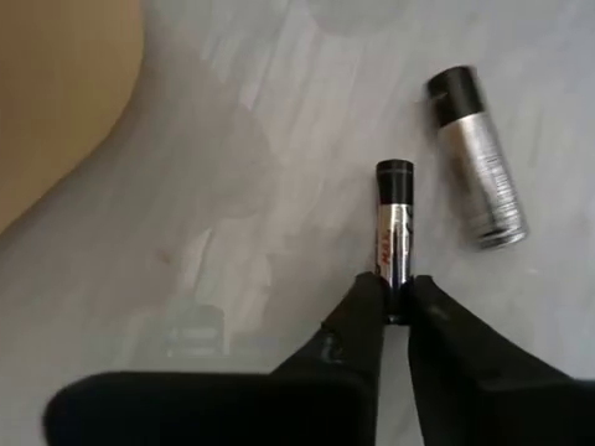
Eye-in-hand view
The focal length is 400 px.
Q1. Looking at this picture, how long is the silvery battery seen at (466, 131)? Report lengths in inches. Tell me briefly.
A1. close to 1.9 inches

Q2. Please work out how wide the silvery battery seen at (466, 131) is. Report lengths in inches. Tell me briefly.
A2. Roughly 0.5 inches.

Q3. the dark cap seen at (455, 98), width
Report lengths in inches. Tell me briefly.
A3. Maybe 0.5 inches.

